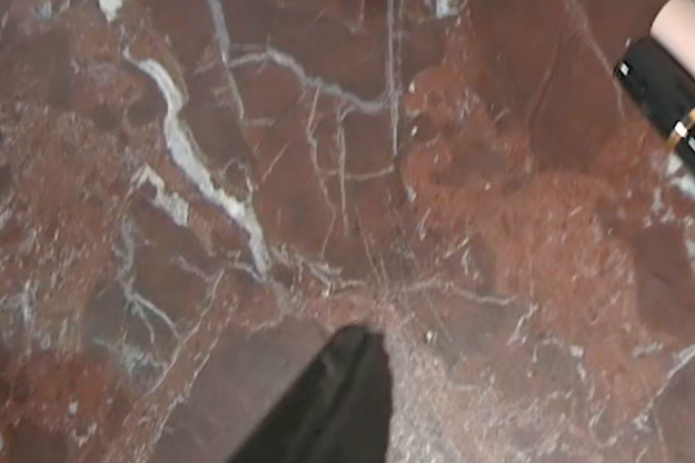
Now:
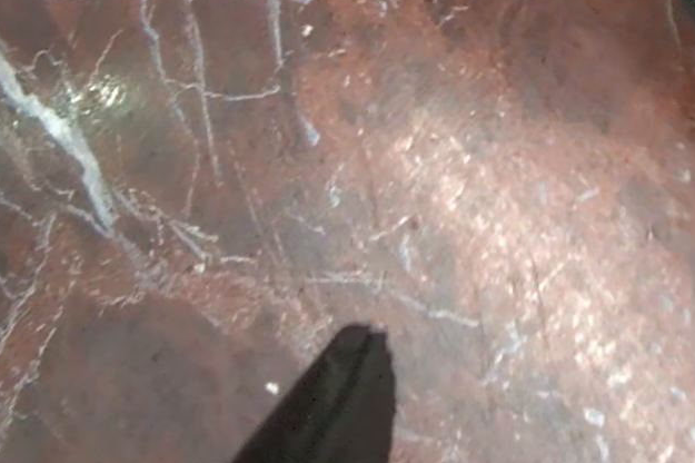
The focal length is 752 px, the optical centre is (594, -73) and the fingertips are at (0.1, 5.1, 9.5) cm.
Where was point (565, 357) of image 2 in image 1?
[561, 315]
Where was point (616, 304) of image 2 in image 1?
[591, 276]
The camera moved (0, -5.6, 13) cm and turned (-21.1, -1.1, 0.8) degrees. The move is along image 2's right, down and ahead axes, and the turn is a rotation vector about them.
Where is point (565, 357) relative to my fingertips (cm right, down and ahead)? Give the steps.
In image 1: (561, 315)
Lens distortion: small
With the camera's turn undone = (561, 315) rotated by (21.1, 1.1, -0.8) degrees = (581, 9)
Disparity in y = 9 − 357 = -348 px
Pixels from centre = 9 − (-73) = 82 px
Depth = (focal length × move down − pixels from centre × move ahead) / disparity = (752 × (-5.6) − 82 × 13) / (-348) = (-4211.2 − 1066) / (-348) = -5277.2 / (-348) = 15.2 cm
Right of the camera ≈ -0.6 cm
Down from the camera ≈ 8.1 cm
Offset = (right, down, depth) − fingertips = (-0.6, 8.1, 15.2) − (0.1, 5.1, 9.5) = (-0.7, 3.0, 5.7) cm
Would the fingertips close on that exact spot? no
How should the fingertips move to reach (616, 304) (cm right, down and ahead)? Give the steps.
In image 1: (591, 276)
Lens distortion: small
With the camera's turn undone = (591, 276) rotated by (21.1, 1.1, -0.8) degrees = (608, -23)
Disparity in y = -23 − 304 = -327 px
Pixels from centre = -23 − (-73) = 50 px
Depth = (focal length × move down − pixels from centre × move ahead) / disparity = (752 × (-5.6) − 50 × 13) / (-327) = (-4211.2 − 650) / (-327) = -4861.2 / (-327) = 14.9 cm
Right of the camera ≈ 0.4 cm
Down from the camera ≈ 7.0 cm
Offset = (right, down, depth) − fingertips = (0.4, 7.0, 14.9) − (0.1, 5.1, 9.5) = (0.3, 1.9, 5.4) cm
Would the fingertips close on that exact spot? no
